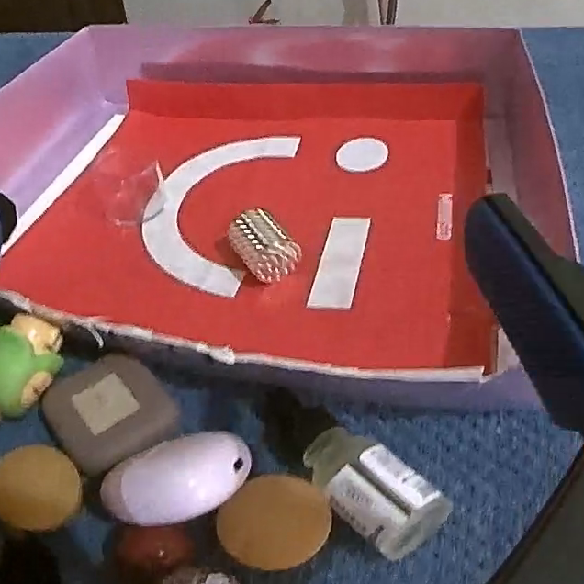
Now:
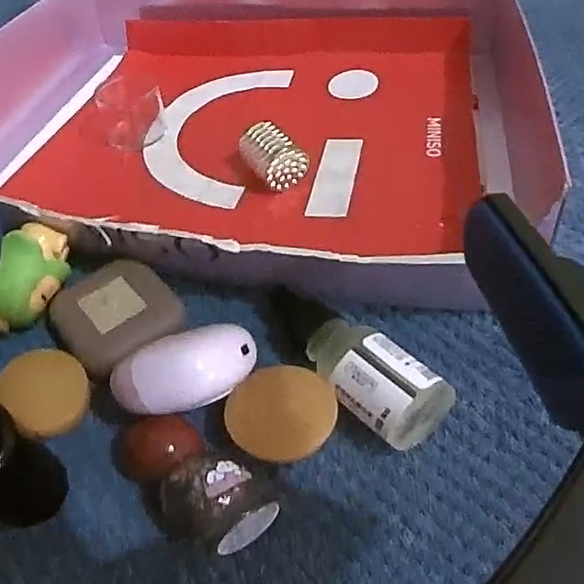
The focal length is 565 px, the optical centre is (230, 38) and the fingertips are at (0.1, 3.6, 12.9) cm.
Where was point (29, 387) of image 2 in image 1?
[21, 486]
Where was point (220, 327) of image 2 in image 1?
[214, 436]
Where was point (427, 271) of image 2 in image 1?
[430, 385]
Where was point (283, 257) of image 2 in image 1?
[279, 369]
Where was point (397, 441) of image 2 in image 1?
[390, 551]
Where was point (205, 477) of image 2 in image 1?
out of view
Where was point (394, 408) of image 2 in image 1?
[388, 525]
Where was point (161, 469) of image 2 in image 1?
[152, 573]
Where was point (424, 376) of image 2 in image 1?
[421, 492]
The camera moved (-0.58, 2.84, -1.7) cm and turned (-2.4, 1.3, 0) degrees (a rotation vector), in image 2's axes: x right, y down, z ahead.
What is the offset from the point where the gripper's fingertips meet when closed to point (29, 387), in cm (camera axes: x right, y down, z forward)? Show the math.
Same point in image 1: (21, 486)
Lens distortion: too large to triangulate
Estimated depth ≈ 17.1 cm
Right of the camera ≈ -7.4 cm
Down from the camera ≈ 13.0 cm
Offset = (right, down, depth) - fingertips = (-7.4, 13.0, 17.1) - (0.1, 3.6, 12.9) = (-7.5, 9.4, 4.2) cm
Would the fingertips close on that exact spot? no
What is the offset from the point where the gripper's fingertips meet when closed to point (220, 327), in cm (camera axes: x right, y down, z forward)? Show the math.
Same point in image 1: (214, 436)
Lens distortion: too large to triangulate
Estimated depth ≈ 17.3 cm
Right of the camera ≈ -0.3 cm
Down from the camera ≈ 9.8 cm
Offset = (right, down, depth) - fingertips = (-0.3, 9.8, 17.3) - (0.1, 3.6, 12.9) = (-0.4, 6.2, 4.4) cm
Would the fingertips close on that exact spot? no
